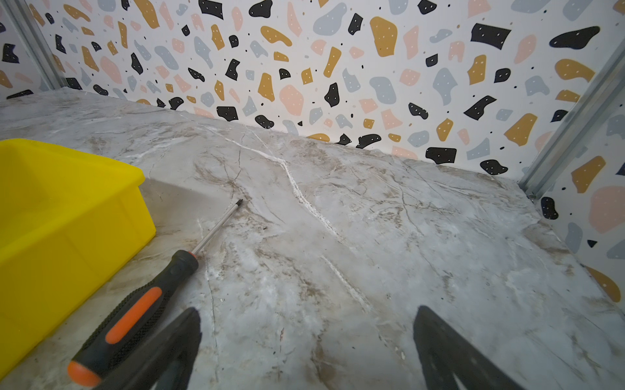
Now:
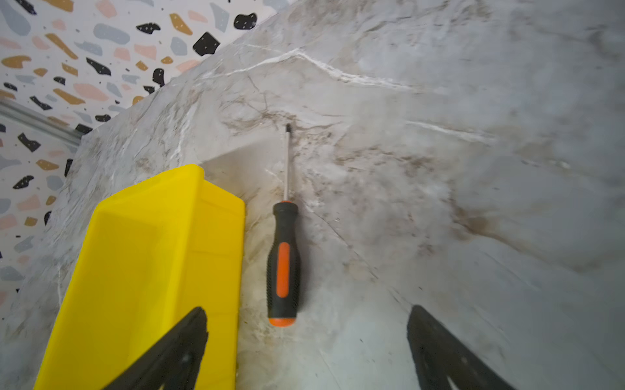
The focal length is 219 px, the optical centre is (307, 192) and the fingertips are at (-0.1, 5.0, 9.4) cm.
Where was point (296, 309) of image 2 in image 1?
[111, 368]
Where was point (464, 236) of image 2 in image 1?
[311, 378]
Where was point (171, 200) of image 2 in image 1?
[90, 183]
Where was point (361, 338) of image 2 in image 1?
out of view
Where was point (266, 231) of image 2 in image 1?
[152, 271]
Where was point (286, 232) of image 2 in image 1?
[169, 280]
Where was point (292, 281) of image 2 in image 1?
[134, 333]
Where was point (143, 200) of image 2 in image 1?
[63, 164]
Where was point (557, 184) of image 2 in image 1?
[393, 369]
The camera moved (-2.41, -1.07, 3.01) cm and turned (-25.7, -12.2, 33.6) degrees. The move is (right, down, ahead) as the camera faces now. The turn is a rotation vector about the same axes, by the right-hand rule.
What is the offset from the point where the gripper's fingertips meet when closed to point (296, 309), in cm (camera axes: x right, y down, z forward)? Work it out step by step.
Same point in image 1: (111, 368)
Lens distortion: small, but non-square pixels can throw off triangulation
Depth by eye ≈ 17.4 cm
Right of the camera ≈ -0.9 cm
Down from the camera ≈ 8.7 cm
From the fingertips = (right, down, depth) − fingertips = (-0.9, 8.7, 17.4) − (-0.1, 5.0, 9.4) = (-0.8, 3.7, 8.0) cm
Between the fingers? no
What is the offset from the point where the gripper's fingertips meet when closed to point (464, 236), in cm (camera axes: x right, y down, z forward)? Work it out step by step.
Same point in image 1: (311, 378)
Lens distortion: small, but non-square pixels can throw off triangulation
Depth by eye ≈ 15.5 cm
Right of the camera ≈ 11.1 cm
Down from the camera ≈ 2.9 cm
From the fingertips = (right, down, depth) − fingertips = (11.1, 2.9, 15.5) − (-0.1, 5.0, 9.4) = (11.2, -2.1, 6.1) cm
Between the fingers? no
